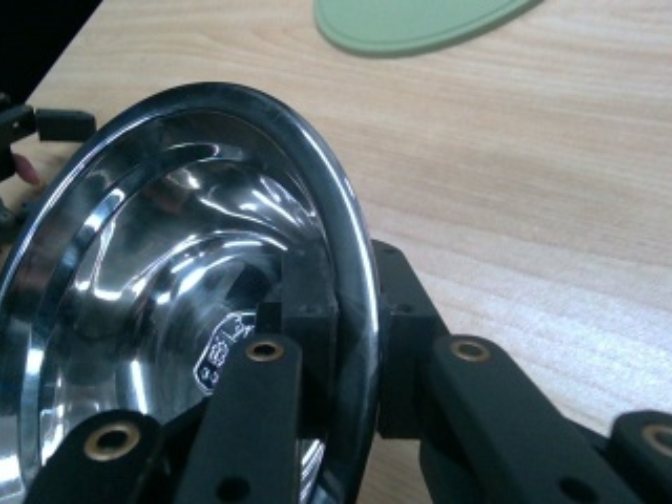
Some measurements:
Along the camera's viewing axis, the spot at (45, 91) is 44.7 cm out.
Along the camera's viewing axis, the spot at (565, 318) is 14.3 cm out.
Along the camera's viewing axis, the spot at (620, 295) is 13.9 cm out.
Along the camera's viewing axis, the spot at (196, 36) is 34.2 cm out.
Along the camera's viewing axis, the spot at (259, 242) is 13.9 cm out.
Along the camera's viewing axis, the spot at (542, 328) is 14.4 cm out.
